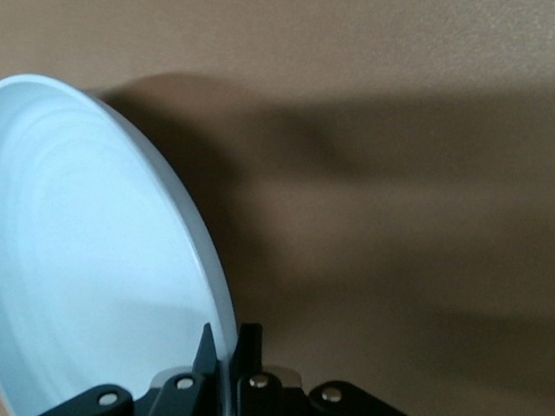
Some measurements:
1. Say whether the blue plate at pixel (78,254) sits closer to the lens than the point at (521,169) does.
no
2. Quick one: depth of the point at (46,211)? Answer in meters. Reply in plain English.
Seen from the camera, the point at (46,211) lies at a depth of 0.216 meters.
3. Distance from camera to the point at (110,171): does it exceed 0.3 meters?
no
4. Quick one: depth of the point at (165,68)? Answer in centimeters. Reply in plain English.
Measured from the camera, the point at (165,68) is 18.5 centimeters away.
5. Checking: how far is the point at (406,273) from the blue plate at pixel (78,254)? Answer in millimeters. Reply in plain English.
The blue plate at pixel (78,254) lies at a distance from the point at (406,273) of about 155 millimeters.
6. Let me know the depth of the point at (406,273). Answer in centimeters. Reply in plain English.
The distance from the camera to the point at (406,273) is 16.2 centimeters.
